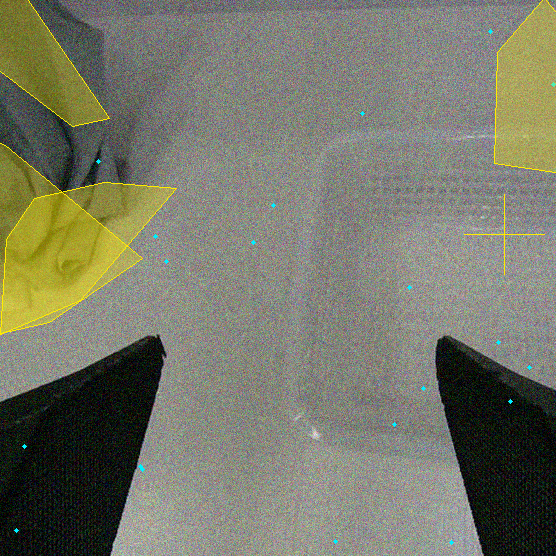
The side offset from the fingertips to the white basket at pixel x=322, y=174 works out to 0.018 metres right.
